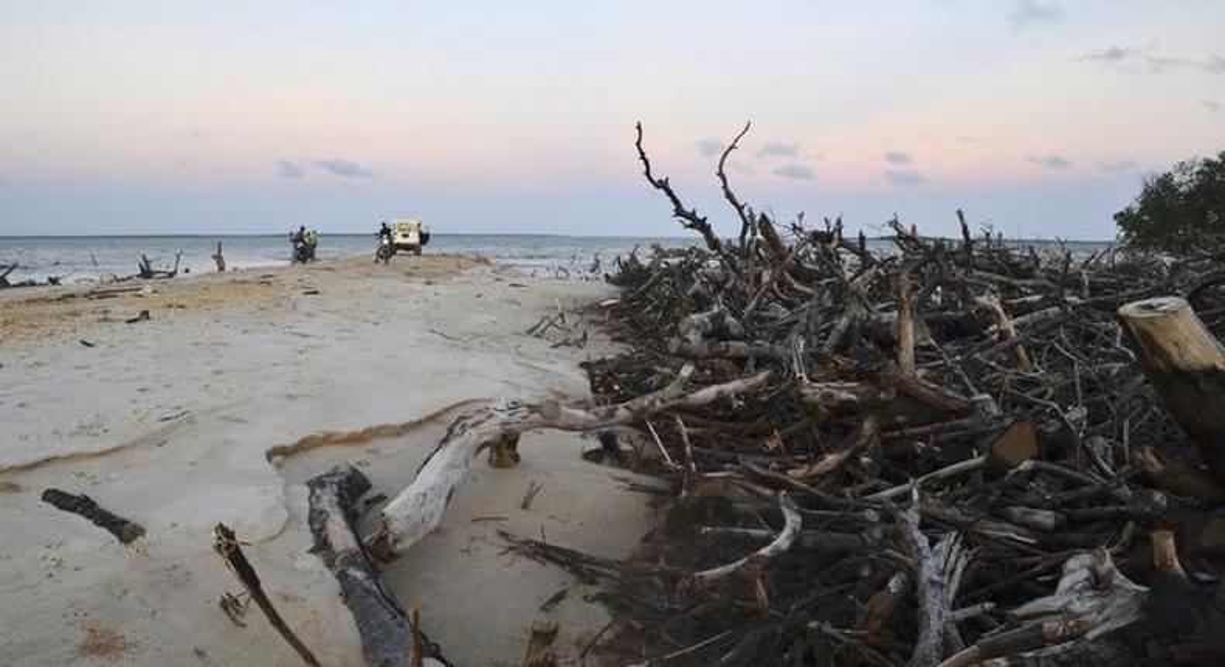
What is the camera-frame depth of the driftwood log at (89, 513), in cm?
322.7
